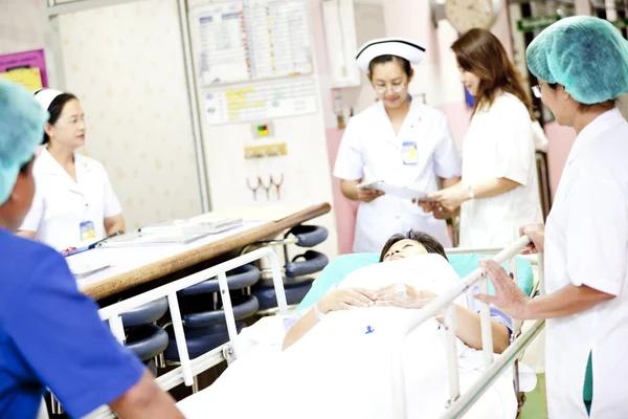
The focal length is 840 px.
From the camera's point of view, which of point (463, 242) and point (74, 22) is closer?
point (463, 242)

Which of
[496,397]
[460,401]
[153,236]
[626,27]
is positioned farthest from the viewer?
[626,27]

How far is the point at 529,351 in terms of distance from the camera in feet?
9.60

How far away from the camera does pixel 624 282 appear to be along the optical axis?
6.22 ft

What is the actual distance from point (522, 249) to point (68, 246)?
6.62ft

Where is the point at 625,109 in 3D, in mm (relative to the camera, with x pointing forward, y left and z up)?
(2264, -836, 268)

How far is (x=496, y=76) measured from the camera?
3457 millimetres

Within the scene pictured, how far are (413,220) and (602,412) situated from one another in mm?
1938

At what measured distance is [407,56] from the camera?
3.62 metres

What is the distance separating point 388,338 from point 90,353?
113 cm

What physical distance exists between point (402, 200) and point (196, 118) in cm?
190

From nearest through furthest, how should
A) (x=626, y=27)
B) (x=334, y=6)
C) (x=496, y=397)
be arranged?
(x=496, y=397) < (x=334, y=6) < (x=626, y=27)

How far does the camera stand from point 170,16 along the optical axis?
17.2 ft

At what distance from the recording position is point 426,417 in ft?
6.84

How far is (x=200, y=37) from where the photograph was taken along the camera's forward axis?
16.9 ft

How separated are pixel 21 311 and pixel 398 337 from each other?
804mm

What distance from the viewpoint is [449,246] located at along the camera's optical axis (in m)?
3.98

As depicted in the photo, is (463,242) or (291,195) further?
(291,195)

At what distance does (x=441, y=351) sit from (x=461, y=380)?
133 mm

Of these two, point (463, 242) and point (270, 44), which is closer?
point (463, 242)

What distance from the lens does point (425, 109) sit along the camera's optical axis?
3.84 m

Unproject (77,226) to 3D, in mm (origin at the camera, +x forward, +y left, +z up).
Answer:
(3727, 1043, -76)

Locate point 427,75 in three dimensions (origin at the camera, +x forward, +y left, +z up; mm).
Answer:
(5211, -701, 824)
